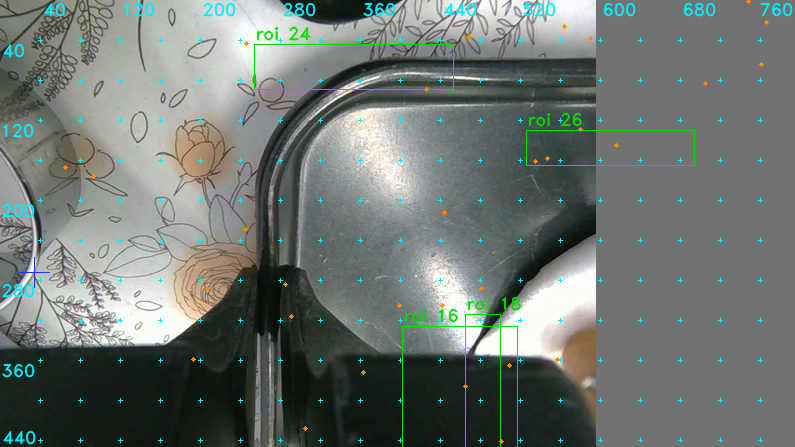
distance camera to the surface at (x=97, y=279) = 0.146 m
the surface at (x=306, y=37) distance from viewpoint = 0.118 m
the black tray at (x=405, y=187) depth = 0.144 m
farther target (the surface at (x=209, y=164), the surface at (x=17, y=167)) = The surface at (x=209, y=164)
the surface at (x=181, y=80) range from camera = 0.118 m
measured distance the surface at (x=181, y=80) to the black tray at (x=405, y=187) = 0.083 m
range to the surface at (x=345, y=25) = 0.118 m
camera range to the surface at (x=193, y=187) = 0.134 m
